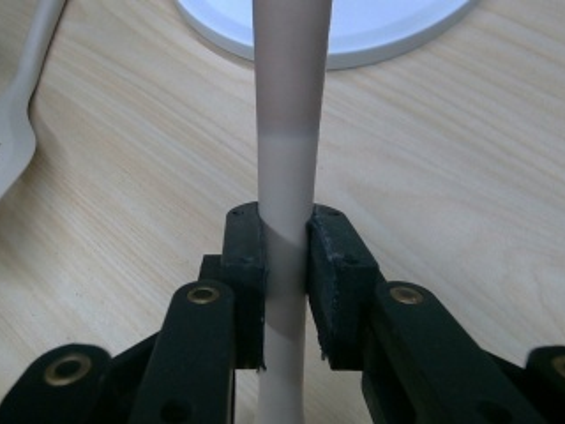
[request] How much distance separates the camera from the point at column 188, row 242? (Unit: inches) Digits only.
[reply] 7.5
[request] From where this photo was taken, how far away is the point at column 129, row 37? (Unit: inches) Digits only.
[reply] 9.0
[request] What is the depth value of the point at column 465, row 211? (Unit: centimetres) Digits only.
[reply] 18.4
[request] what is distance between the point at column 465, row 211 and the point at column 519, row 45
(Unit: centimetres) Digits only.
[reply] 9.5
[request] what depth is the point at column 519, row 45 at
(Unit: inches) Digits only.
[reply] 8.1
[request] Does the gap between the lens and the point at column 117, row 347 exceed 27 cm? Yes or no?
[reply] No.
